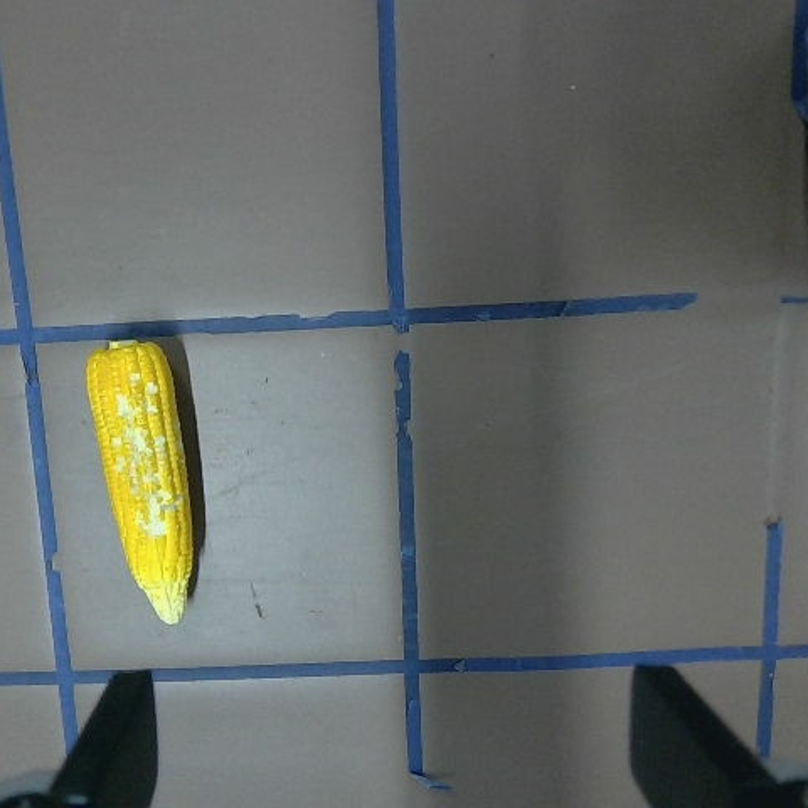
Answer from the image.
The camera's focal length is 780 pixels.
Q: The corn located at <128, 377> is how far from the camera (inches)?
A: 17.9in
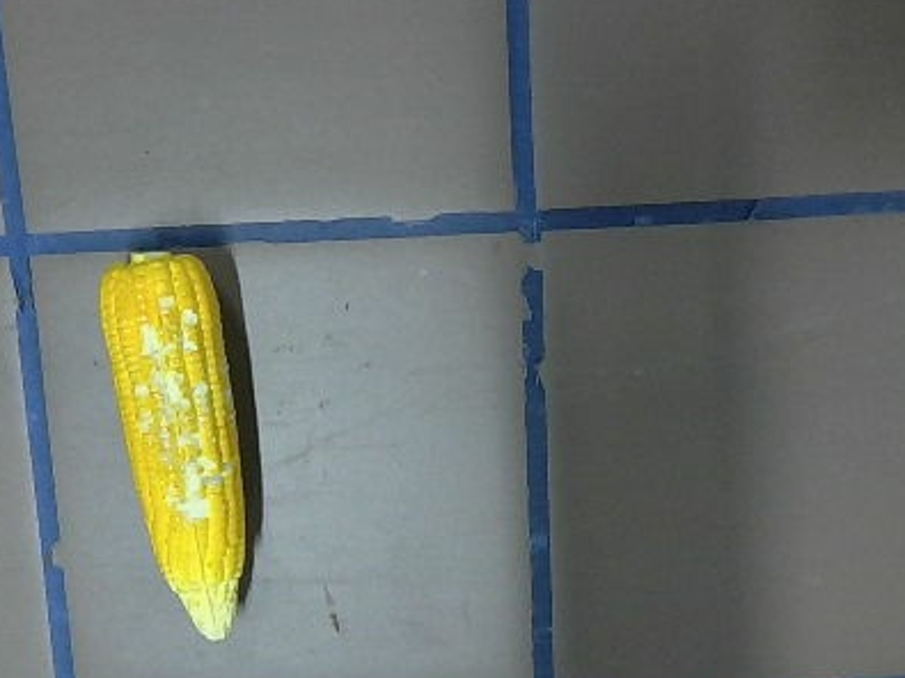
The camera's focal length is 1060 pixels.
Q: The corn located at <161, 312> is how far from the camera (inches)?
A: 17.7in
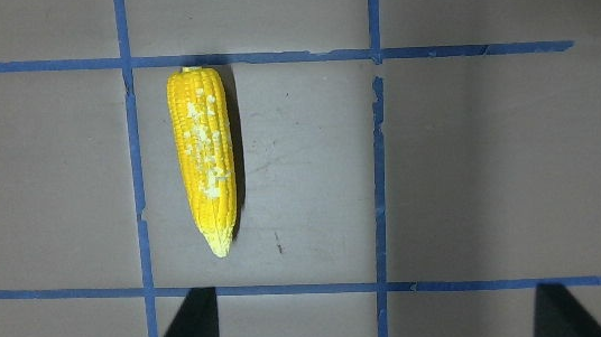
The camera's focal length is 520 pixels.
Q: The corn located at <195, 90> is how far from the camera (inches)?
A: 17.8in
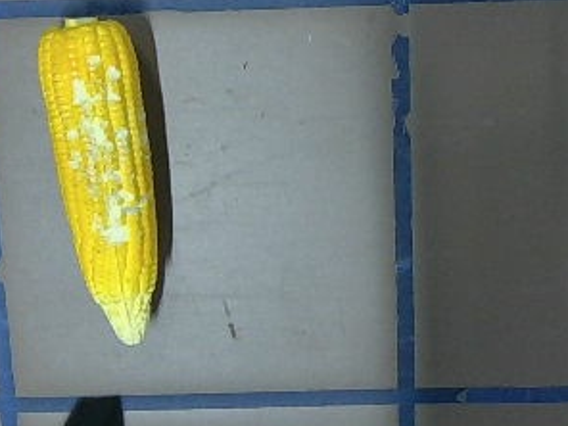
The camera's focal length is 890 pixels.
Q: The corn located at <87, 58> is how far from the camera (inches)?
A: 17.7in
